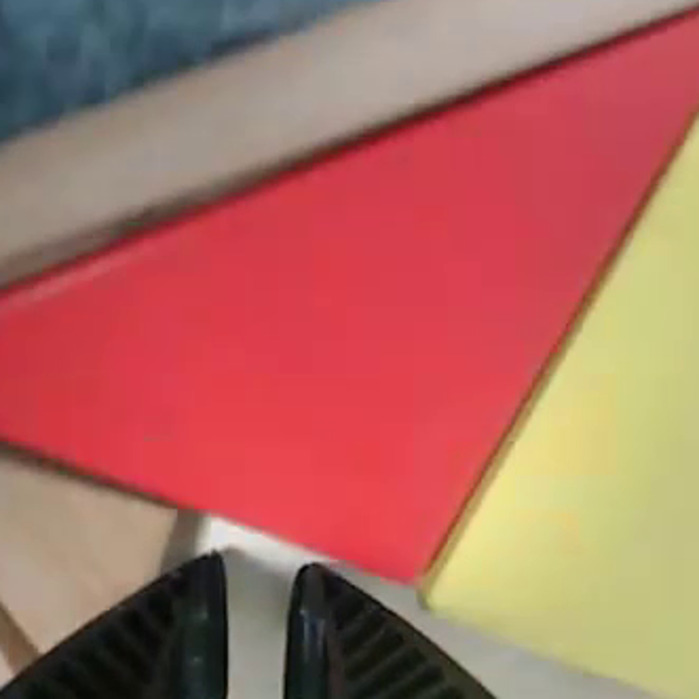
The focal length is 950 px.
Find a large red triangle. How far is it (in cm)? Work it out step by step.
Pixel: (305, 362)
Edges: (290, 173), (441, 543)
Size in the image = sqrt((441 - 290)**2 + (543 - 173)**2) = 400 px
Actual size ~ 4.6 cm
Distance from the camera = focal length * actual size / size in the image = 950 * 4.6 / 400 = 10.9 cm
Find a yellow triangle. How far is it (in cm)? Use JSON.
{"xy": [651, 537], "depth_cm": 11.3}
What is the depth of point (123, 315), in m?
0.102
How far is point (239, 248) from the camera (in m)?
0.099
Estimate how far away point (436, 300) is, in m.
0.101
